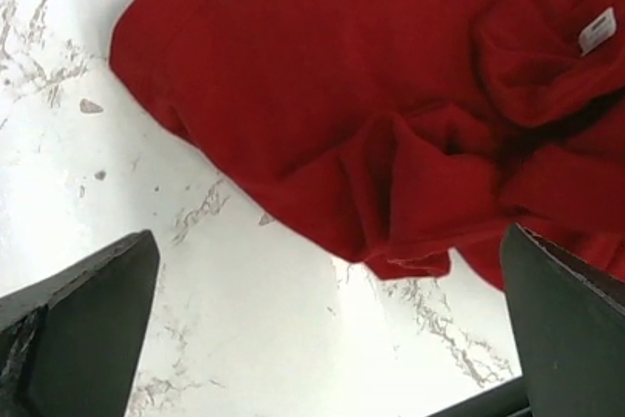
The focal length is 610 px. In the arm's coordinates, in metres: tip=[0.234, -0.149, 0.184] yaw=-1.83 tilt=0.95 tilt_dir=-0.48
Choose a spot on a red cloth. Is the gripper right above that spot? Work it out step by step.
Red cloth: at (360, 44)
Where the gripper would land: (234, 216)
Gap right in the image ≈ 0.067 m
Gap up in the image ≈ 0.092 m
Image right, in the arm's axes = (cos(yaw), sin(yaw)) = (cos(-1.83), sin(-1.83)) = (-0.256, -0.967)
Image up, in the arm's axes = (-sin(yaw), cos(yaw)) = (0.967, -0.256)
Move = gap right · image right + gap up · image up = 0.067 · (-0.256, -0.967) + 0.092 · (0.967, -0.256) = (0.072, -0.088) m
Target = tip + move = (0.234, -0.149) + (0.072, -0.088) = (0.306, -0.237) m
Distance to move = √(0.072² + (-0.088)²) = 0.114 m
Lined up (within 0.02 m)? 0.114 ≥ 0.02, so no
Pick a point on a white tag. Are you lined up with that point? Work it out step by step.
White tag: at (599, 28)
Where the gripper would land: (234, 216)
Gap right in the image ≈ 0.212 m
Gap up in the image ≈ 0.109 m
Image right, in the arm's axes = (cos(yaw), sin(yaw)) = (cos(-1.83), sin(-1.83)) = (-0.256, -0.967)
Image up, in the arm's axes = (-sin(yaw), cos(yaw)) = (0.967, -0.256)
Move = gap right · image right + gap up · image up = 0.212 · (-0.256, -0.967) + 0.109 · (0.967, -0.256) = (0.051, -0.233) m
Target = tip + move = (0.234, -0.149) + (0.051, -0.233) = (0.285, -0.382) m
Distance to move = √(0.051² + (-0.233)²) = 0.239 m
Lined up (within 0.02 m)? 0.239 ≥ 0.02, so no
